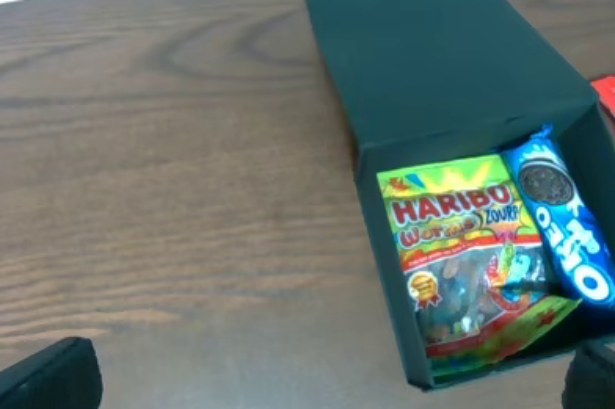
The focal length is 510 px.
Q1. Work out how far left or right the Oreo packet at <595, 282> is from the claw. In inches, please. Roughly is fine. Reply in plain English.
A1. To be in line with the Oreo packet at <595, 282>, the fingertips should slide 8in to the right.

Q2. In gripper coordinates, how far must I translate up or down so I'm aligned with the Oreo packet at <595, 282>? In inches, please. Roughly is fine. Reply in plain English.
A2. The TCP, moving up or down in the gripper frame to center on the Oreo packet at <595, 282>, needs to go 7in down.

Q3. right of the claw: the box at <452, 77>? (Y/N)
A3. Y

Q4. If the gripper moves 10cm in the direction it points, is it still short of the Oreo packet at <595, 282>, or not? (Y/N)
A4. Y

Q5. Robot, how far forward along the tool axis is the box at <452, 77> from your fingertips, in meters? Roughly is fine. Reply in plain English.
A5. In the pointing direction, the distance still to close between the jaws and the box at <452, 77> is 0.37m.

